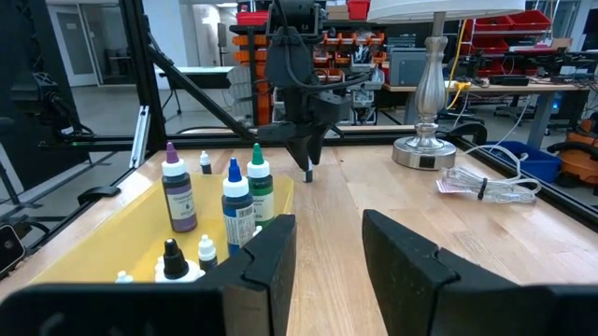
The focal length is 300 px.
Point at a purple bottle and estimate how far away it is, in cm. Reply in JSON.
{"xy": [175, 180], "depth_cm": 37.4}
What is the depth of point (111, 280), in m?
0.303
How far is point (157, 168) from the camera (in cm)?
62.3
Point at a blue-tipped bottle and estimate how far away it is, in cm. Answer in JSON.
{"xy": [237, 199], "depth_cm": 31.7}
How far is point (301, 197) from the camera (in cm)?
49.6
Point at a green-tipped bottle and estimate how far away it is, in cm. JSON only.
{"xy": [258, 167], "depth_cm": 36.3}
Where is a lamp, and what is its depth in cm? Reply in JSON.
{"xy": [422, 152], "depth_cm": 59.3}
